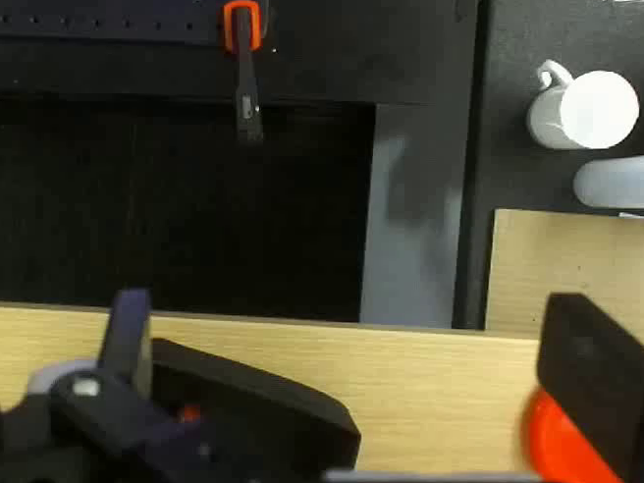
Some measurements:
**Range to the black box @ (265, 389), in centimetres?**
51.6 cm.

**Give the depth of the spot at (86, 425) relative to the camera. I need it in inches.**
4.0 in.

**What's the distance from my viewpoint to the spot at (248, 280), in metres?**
1.366 m.

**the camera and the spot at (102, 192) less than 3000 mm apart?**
Yes.

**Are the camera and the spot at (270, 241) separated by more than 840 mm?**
Yes.

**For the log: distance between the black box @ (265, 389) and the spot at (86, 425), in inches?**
16.6 in.

